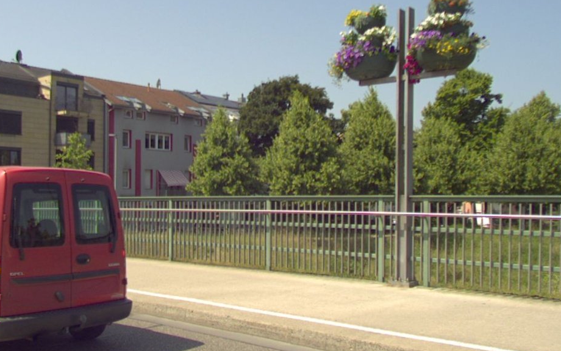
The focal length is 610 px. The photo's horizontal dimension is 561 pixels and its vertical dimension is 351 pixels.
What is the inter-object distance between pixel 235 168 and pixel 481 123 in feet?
106

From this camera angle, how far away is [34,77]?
48958 mm

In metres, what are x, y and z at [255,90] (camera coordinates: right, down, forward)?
(-2.26, -7.16, 52.75)

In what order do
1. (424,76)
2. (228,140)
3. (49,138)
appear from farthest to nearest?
(49,138) → (228,140) → (424,76)

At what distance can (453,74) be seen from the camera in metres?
8.94

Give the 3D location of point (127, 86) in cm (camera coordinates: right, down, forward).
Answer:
(-1535, -864, 5952)

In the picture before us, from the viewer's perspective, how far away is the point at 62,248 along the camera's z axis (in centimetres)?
436

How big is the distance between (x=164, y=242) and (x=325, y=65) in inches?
204

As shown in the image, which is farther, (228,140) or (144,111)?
(144,111)

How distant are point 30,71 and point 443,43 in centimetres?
4857

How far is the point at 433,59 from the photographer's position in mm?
8771

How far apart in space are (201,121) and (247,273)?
50244mm

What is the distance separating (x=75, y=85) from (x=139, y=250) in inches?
1811

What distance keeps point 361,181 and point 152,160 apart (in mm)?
22658

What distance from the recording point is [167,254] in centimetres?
538

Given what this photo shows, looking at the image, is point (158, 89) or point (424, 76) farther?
point (158, 89)

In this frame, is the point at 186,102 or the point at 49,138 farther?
the point at 186,102

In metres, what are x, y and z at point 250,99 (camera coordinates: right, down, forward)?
(-2.64, -6.34, 52.50)

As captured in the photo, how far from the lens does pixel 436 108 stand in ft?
204

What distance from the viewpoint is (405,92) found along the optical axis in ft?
31.0

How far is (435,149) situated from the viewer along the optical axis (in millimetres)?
44863

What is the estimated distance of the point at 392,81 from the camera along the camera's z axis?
949 centimetres

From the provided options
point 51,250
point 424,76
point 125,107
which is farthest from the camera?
point 125,107
